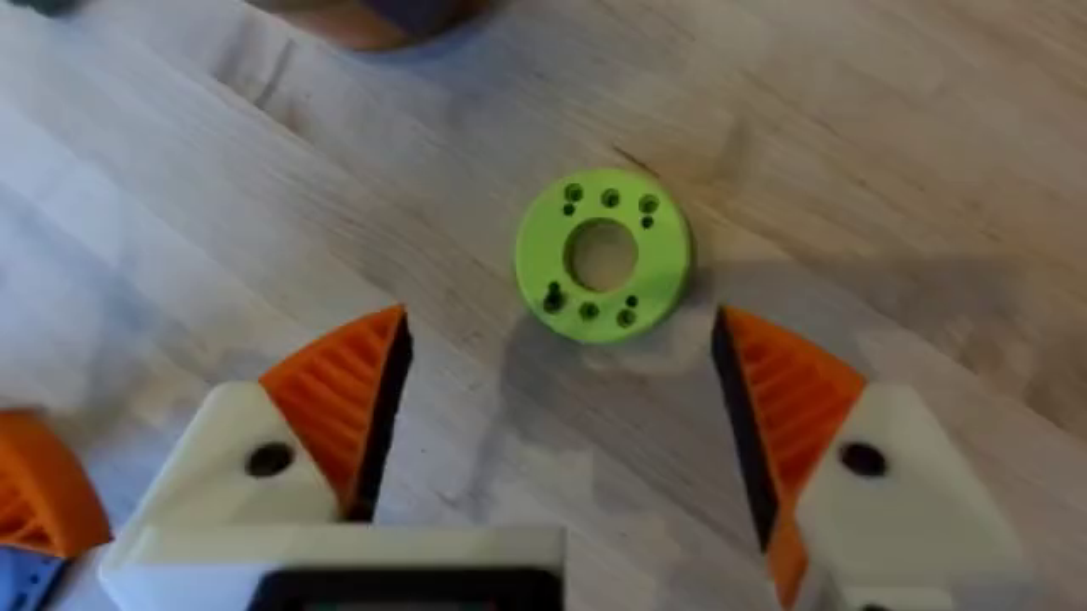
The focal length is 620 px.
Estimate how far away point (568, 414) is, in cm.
33.4
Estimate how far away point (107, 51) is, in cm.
40.0
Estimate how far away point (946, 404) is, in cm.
29.8
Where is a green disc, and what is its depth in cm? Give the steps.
Pixel: (598, 196)
Endpoints: (515, 256), (690, 256)
Size in pixels = 690 - 515 = 175 px
Physical size: about 8.8 cm
Distance = focal length * physical size / size in pixels = 620 * 8.8 / 175 = 31.2 cm
